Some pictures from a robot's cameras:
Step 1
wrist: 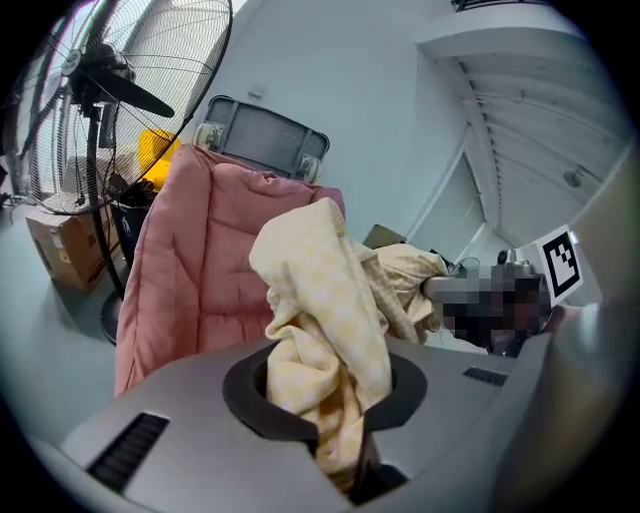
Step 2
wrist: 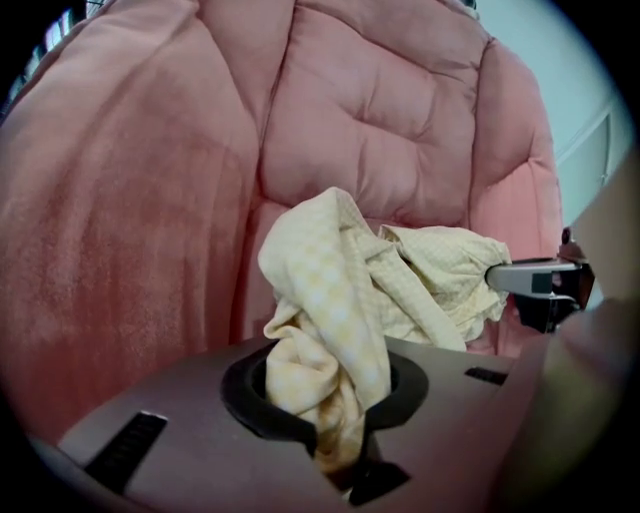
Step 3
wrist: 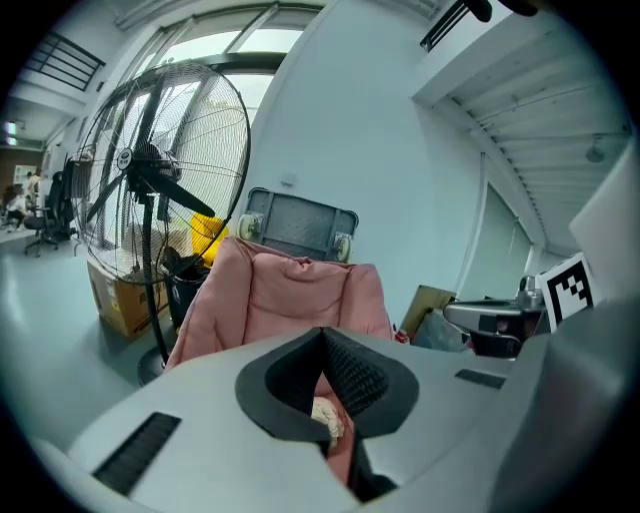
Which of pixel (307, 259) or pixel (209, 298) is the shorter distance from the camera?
Pixel (209, 298).
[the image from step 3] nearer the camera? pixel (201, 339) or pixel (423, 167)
Pixel (201, 339).
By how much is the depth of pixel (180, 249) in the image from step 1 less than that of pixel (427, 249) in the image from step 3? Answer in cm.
93.8 centimetres.
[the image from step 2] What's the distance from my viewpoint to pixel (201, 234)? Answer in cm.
Approximately 8.1 centimetres.
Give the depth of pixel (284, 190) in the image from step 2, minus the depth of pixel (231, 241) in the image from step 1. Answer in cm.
-30.3 centimetres.
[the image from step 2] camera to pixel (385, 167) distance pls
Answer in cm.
Approximately 19.0 centimetres.
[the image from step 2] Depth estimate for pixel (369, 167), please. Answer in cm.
Approximately 18.6 centimetres.
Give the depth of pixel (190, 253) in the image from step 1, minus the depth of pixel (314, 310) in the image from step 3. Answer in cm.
-19.9 centimetres.
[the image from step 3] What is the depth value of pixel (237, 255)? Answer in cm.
Approximately 49.3 centimetres.
